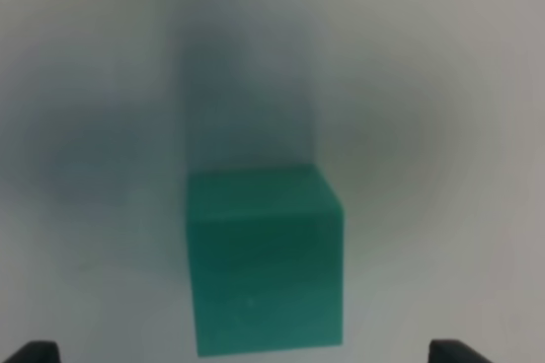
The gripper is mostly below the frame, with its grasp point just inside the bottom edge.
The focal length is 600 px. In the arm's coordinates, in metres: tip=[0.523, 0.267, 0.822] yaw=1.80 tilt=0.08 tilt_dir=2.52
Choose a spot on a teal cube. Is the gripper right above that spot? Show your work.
Teal cube: pixel (265, 228)
Spot straight below the gripper: (230, 231)
Error right in the image ≈ 0.007 m
Error up in the image ≈ 0.017 m
Image right, in the arm's axes = (cos(yaw), sin(yaw)) = (cos(1.80), sin(1.80)) = (-0.227, 0.974)
Image up, in the arm's axes = (-sin(yaw), cos(yaw)) = (-0.974, -0.227)
Move = error right * image right + error up * image up = 0.007 * (-0.227, 0.974) + 0.017 * (-0.974, -0.227) = (-0.018, 0.003) m
Target = tip + move = (0.523, 0.267) + (-0.018, 0.003) = (0.505, 0.270) m
Distance to move = sqrt((-0.018)^2 + 0.003^2) = 0.018 m
Lined up (within 0.02 m)? 0.018 < 0.02, so yes
